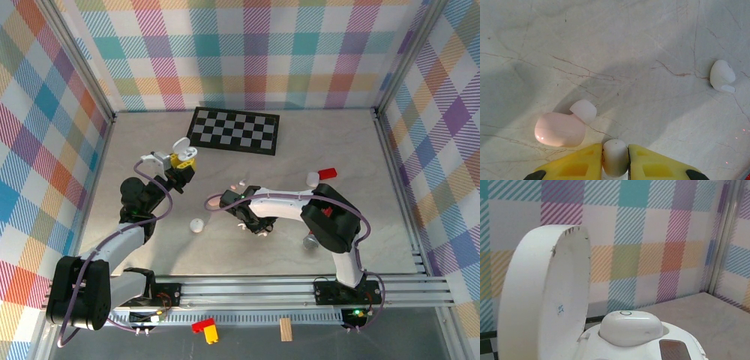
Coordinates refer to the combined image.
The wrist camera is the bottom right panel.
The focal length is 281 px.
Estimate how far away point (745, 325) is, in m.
0.739
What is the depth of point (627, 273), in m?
0.710
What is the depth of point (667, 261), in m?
0.801
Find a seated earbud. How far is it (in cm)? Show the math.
Pixel: (628, 326)
Opposite edges: (599, 329), (662, 329)
Size in the image = 662 − 599 = 63 px
True size ≈ 2.0 cm
Distance = focal length × true size ÷ size in the image = 281 × 2.0 ÷ 63 = 8.9 cm
